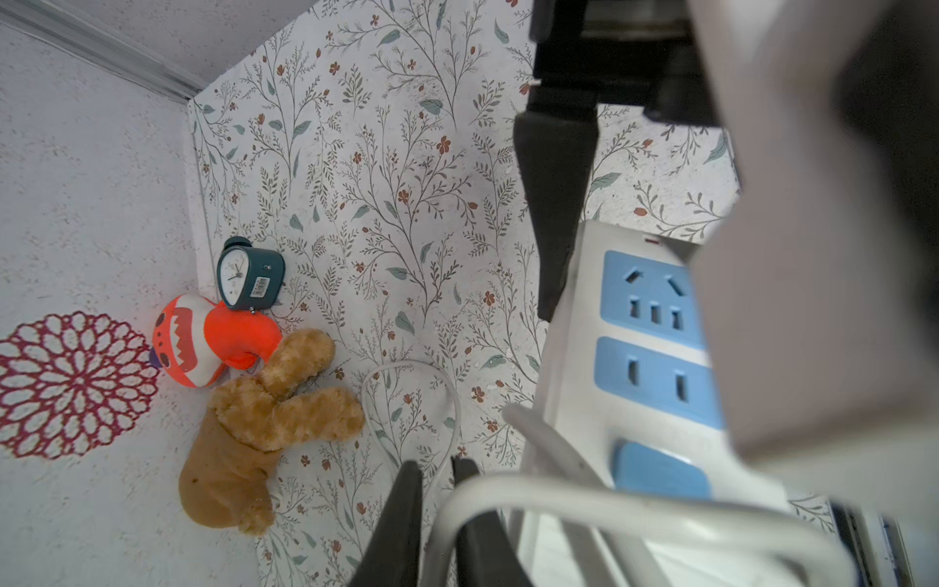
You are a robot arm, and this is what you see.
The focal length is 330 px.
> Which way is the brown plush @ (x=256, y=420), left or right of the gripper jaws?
left
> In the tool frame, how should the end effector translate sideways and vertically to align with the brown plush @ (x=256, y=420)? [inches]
left 9.1; down 8.9
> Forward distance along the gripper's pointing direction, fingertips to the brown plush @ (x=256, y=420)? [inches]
9.0
